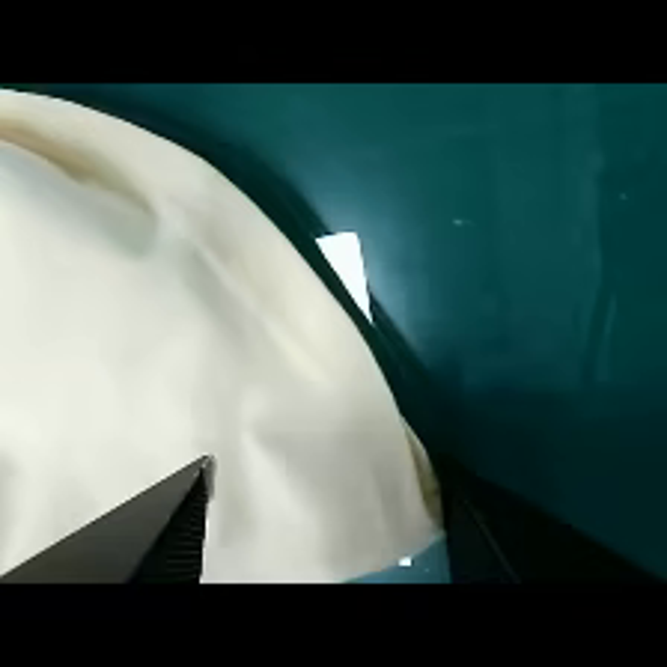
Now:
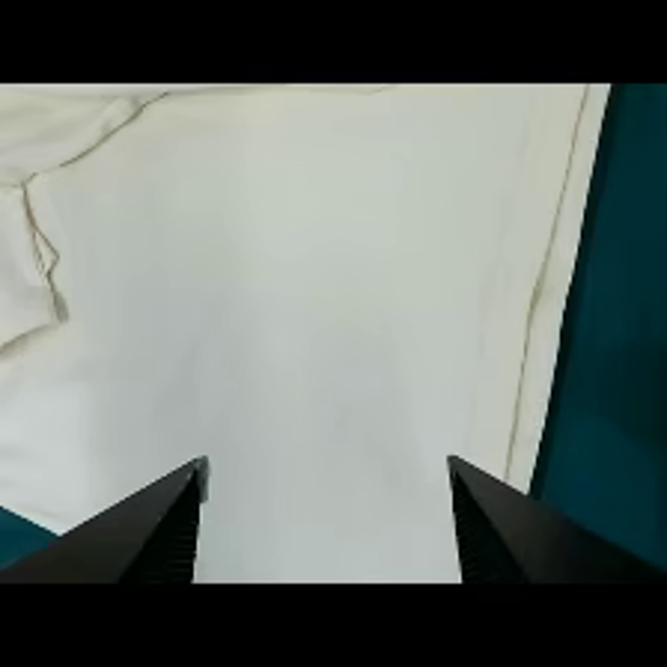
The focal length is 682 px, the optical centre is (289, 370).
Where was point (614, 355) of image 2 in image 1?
out of view
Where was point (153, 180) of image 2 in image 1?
out of view
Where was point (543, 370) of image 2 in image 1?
out of view
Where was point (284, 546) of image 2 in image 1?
out of view
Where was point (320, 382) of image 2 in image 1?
out of view
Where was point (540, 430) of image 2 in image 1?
out of view
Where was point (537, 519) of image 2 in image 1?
on the gripper
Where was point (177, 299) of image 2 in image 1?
out of view
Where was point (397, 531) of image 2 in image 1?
out of view
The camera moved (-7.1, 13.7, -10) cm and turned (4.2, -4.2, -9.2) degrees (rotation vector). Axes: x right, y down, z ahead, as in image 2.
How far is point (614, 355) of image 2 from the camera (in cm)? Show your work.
Match in image 1: out of view, so can't triangulate
Depth ≈ 27.5 cm
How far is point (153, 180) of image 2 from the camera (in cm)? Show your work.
Match in image 1: out of view, so can't triangulate
Depth ≈ 37.4 cm
